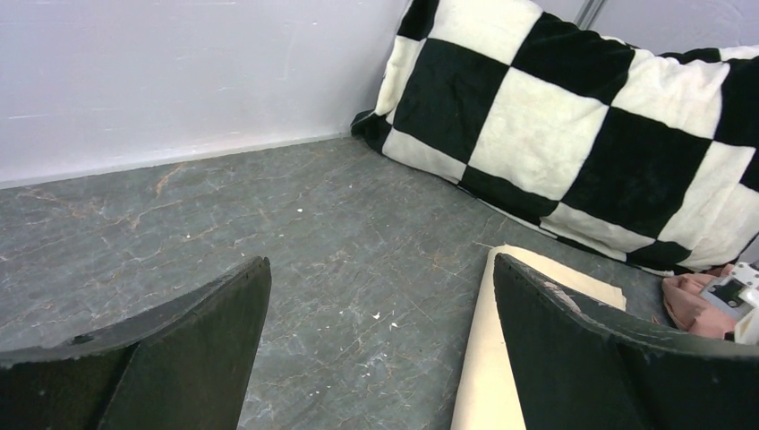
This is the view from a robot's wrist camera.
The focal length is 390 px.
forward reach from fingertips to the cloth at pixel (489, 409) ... 1.9 cm
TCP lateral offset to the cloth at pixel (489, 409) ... 11.1 cm right
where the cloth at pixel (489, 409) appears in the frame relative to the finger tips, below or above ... below
